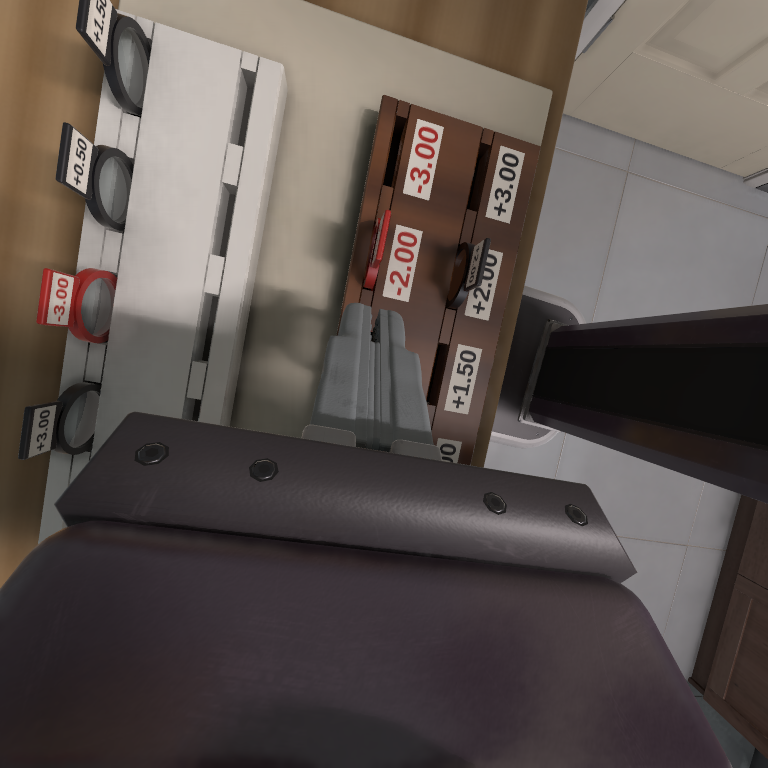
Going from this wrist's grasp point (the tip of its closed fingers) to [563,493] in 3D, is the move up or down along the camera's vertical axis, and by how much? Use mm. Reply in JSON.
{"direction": "down", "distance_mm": 44}

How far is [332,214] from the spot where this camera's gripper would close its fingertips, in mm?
110

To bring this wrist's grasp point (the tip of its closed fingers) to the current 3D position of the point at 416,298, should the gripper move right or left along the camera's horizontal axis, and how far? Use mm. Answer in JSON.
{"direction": "right", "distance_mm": 26}

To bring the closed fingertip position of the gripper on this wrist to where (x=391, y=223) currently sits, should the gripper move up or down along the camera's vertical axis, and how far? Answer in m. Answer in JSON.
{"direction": "up", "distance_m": 0.072}

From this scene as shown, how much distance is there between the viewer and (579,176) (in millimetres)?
1103

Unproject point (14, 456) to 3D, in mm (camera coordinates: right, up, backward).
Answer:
(-224, -44, -211)

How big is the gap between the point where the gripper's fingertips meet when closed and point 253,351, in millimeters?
100

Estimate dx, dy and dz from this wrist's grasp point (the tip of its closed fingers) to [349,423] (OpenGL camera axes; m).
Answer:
(-0.002, -0.031, 0.065)

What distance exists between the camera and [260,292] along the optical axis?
216 mm

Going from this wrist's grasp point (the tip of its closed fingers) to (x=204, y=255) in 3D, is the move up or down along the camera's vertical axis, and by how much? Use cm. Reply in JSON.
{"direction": "up", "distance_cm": 4.9}

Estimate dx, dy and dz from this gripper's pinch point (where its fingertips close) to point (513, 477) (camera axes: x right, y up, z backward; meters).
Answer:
(0.034, -0.041, 0.079)

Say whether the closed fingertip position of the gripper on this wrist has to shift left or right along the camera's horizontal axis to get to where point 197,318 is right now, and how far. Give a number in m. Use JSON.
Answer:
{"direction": "left", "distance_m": 0.097}

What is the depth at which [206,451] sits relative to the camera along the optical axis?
60mm

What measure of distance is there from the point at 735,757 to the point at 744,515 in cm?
107.1

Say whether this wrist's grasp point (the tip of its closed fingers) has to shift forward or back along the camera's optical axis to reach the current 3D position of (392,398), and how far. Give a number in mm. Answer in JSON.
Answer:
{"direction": "back", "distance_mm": 53}

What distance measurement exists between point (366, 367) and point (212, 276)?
135 millimetres

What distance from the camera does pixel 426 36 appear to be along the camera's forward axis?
0.223 meters

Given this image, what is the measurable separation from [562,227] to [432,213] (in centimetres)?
112.7

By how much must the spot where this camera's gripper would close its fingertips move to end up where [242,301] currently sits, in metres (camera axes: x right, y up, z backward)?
(-0.073, 0.026, -0.046)

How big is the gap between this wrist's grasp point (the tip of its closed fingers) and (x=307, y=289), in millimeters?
88
